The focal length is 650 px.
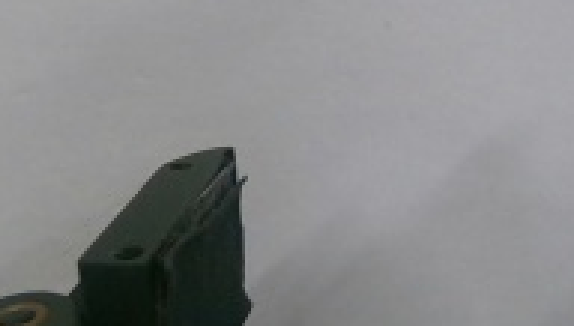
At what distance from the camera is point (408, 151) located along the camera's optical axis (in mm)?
140

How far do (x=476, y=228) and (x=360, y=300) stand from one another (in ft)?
0.095

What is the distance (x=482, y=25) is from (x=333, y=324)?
0.261ft

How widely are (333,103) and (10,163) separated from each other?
69mm

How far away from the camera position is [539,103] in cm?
14.3

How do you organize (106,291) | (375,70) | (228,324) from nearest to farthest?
(106,291) < (228,324) < (375,70)

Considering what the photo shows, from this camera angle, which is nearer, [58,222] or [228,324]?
[228,324]

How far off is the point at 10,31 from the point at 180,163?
3.09 inches

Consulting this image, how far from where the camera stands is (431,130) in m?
0.142

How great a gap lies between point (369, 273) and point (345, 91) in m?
0.042

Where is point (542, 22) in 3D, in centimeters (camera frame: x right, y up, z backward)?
(6.2, 3.4, -15.2)

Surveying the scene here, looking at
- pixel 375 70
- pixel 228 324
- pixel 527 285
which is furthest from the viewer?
pixel 375 70

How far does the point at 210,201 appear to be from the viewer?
9.2 centimetres

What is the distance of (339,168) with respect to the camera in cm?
13.9

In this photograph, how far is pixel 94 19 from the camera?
159 millimetres

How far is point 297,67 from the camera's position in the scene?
15.0 cm

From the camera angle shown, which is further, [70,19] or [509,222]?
[70,19]

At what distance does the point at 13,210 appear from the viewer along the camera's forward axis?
14.0 centimetres

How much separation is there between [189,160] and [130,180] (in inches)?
1.70

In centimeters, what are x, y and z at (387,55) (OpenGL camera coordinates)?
(2.4, 2.5, -15.1)

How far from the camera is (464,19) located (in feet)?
0.504

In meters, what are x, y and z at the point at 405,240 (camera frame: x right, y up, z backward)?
(0.025, -0.016, -0.132)

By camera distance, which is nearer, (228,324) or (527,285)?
(228,324)
